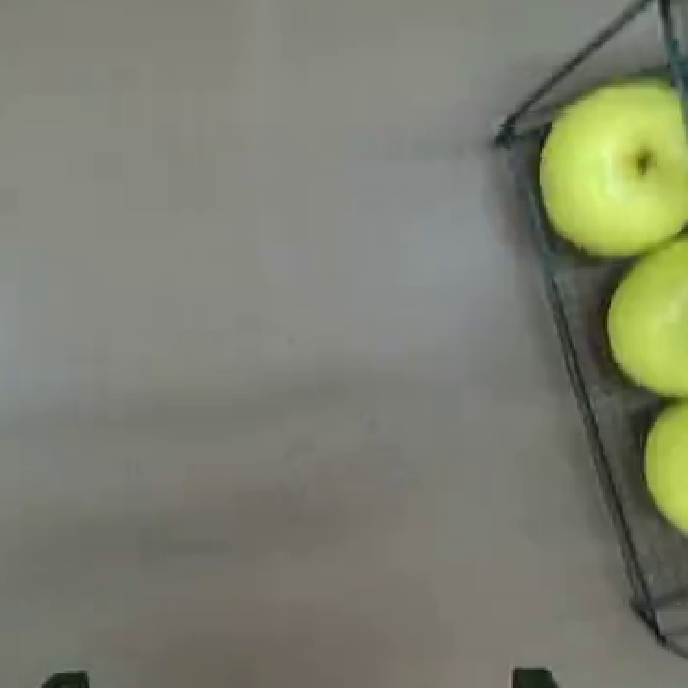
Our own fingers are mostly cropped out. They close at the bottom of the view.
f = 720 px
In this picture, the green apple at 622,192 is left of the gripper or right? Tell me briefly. From what I can see, right.
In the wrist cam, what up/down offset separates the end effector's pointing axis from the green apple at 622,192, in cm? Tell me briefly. 16.6 cm up relative to the gripper axis.
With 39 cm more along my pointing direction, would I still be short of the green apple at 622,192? No
